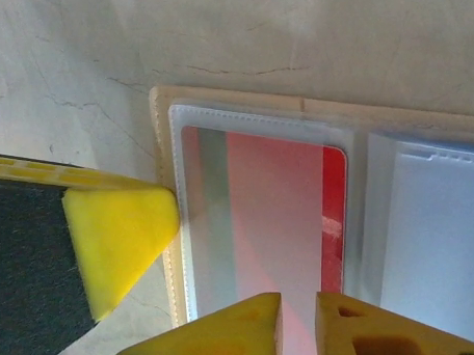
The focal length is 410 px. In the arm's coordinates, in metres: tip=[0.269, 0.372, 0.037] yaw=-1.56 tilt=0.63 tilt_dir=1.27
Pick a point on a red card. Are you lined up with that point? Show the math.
Red card: at (275, 212)
Spot straight below the gripper: (339, 277)
Gap right in the image ≈ -0.022 m
Gap up in the image ≈ 0.013 m
Image right, in the arm's axes = (cos(yaw), sin(yaw)) = (cos(-1.56), sin(-1.56)) = (0.011, -1.000)
Image up, in the arm's axes = (-sin(yaw), cos(yaw)) = (1.000, 0.011)
Move = gap right * image right + gap up * image up = -0.022 * (0.011, -1.000) + 0.013 * (1.000, 0.011) = (0.013, 0.022) m
Goal = tip + move = (0.269, 0.372) + (0.013, 0.022) = (0.282, 0.394) m
Length of the move = sqrt(0.013^2 + 0.022^2) = 0.026 m
Lined up (within 0.02 m)? 0.026 >= 0.02, so no
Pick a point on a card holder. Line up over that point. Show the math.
Card holder: at (431, 125)
Spot straight below the gripper: (339, 277)
Gap right in the image ≈ 0.020 m
Gap up in the image ≈ 0.043 m
Image right, in the arm's axes = (cos(yaw), sin(yaw)) = (cos(-1.56), sin(-1.56)) = (0.011, -1.000)
Image up, in the arm's axes = (-sin(yaw), cos(yaw)) = (1.000, 0.011)
Move = gap right * image right + gap up * image up = 0.020 * (0.011, -1.000) + 0.043 * (1.000, 0.011) = (0.043, -0.020) m
Goal = tip + move = (0.269, 0.372) + (0.043, -0.020) = (0.312, 0.352) m
Length of the move = sqrt(0.043^2 + (-0.020)^2) = 0.047 m
Lined up already (within 0.02 m)? 0.047 >= 0.02, so no
